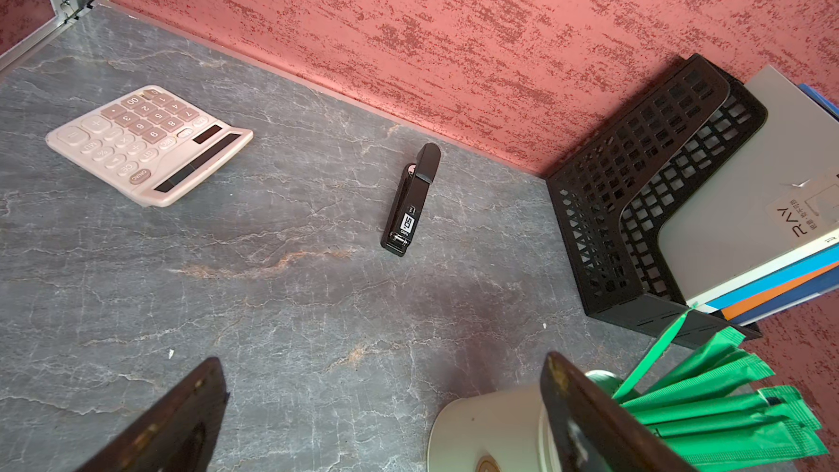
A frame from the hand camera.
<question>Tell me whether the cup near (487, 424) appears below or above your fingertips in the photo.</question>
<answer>below</answer>
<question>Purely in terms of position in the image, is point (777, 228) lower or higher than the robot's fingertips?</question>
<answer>higher</answer>
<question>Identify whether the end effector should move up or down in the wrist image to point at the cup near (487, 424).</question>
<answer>down</answer>
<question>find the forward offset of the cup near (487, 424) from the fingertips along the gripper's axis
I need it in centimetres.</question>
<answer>approx. 7.3 cm</answer>
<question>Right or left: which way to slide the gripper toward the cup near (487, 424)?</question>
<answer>right</answer>
